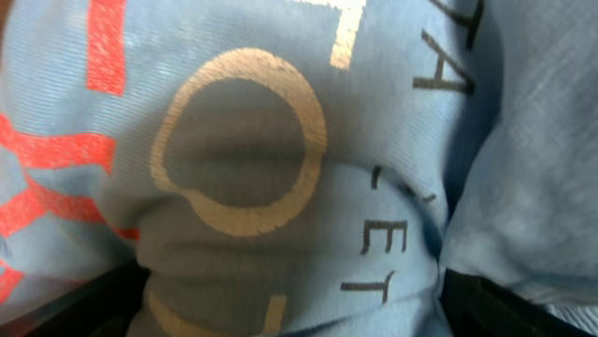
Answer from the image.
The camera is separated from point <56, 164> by 75 millimeters.
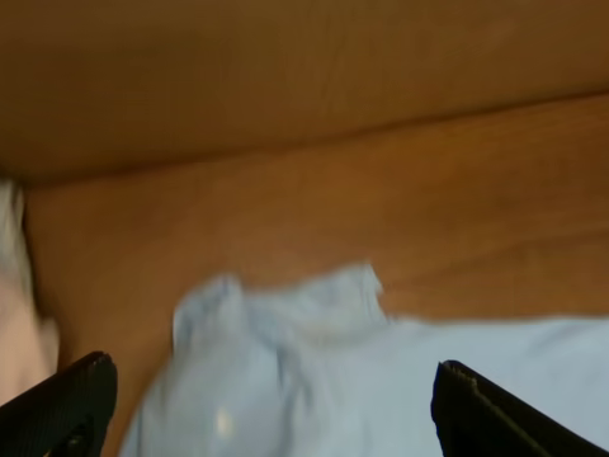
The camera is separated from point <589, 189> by 463 millimeters.
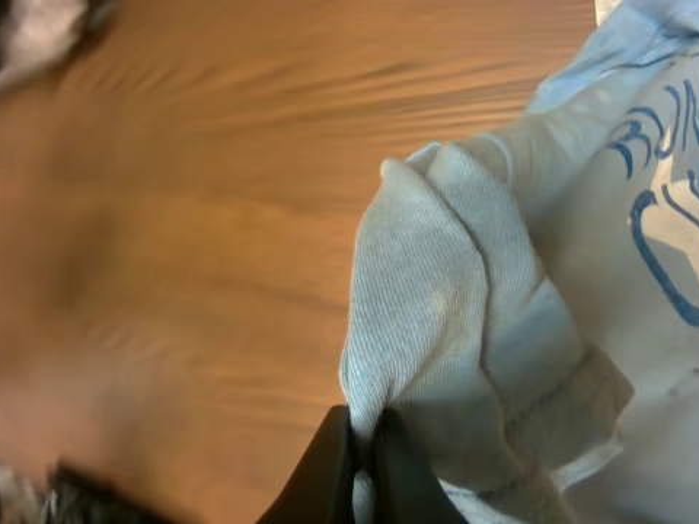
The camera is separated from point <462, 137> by 339 millimeters.
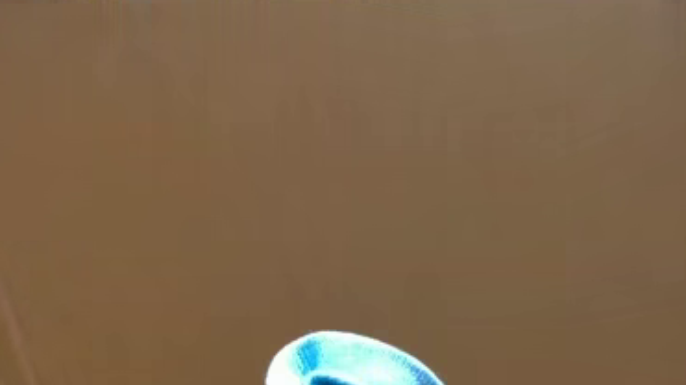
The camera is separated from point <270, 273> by 606 millimeters.
